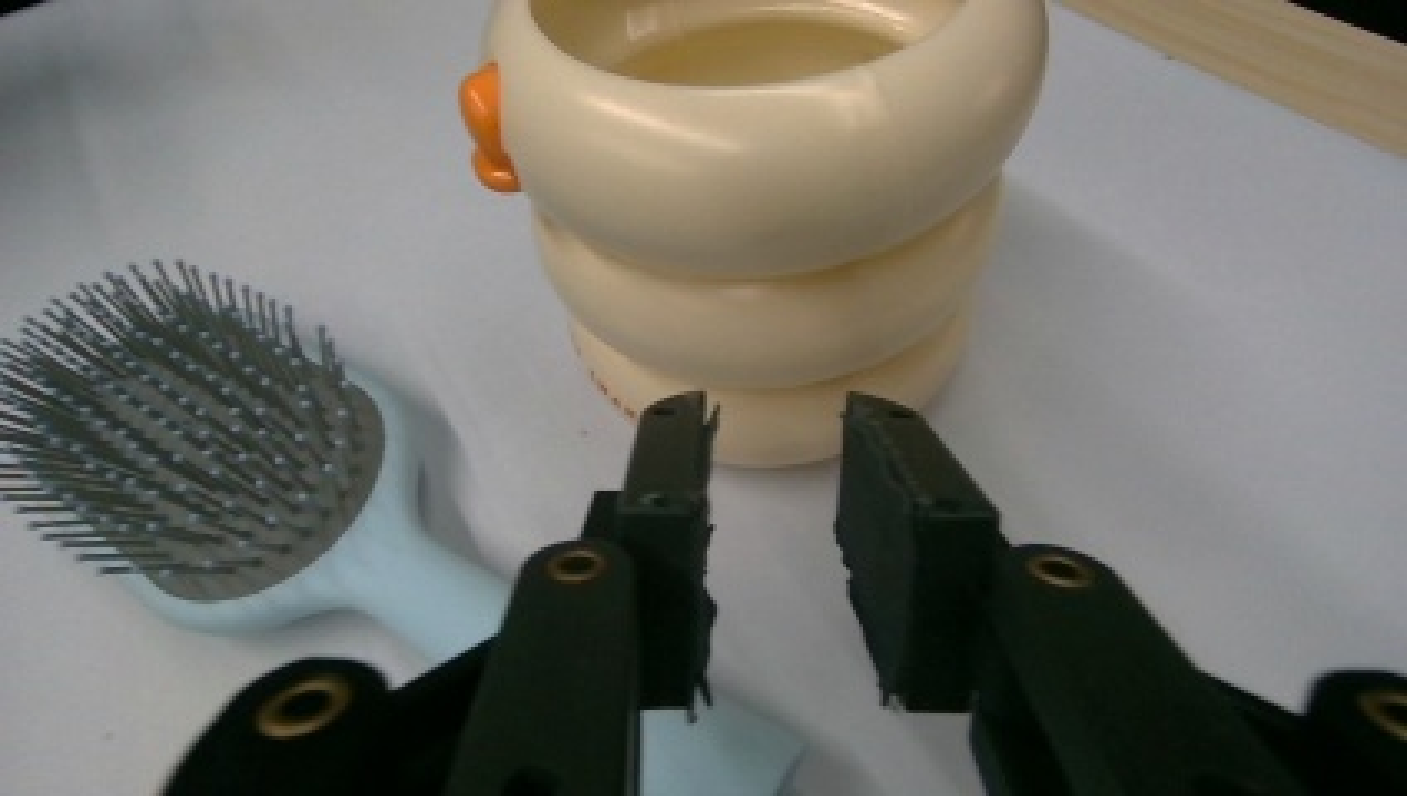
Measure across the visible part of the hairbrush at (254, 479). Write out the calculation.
Real size ≈ 7.3 cm
Edge pixels: (166, 614), (337, 354)
Size in the image = √((337 − 166)² + (614 − 354)²) = 311 px
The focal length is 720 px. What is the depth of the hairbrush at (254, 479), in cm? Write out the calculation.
Depth = focal length × real size ÷ size in the image = 720 × 7.3 ÷ 311 = 16.9 cm
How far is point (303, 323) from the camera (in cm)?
22.8
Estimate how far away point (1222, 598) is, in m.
0.152
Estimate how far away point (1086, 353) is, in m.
0.190
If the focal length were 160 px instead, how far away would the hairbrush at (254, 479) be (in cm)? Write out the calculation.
Depth = focal length × real size ÷ size in the image = 160 × 7.3 ÷ 311 = 3.8 cm
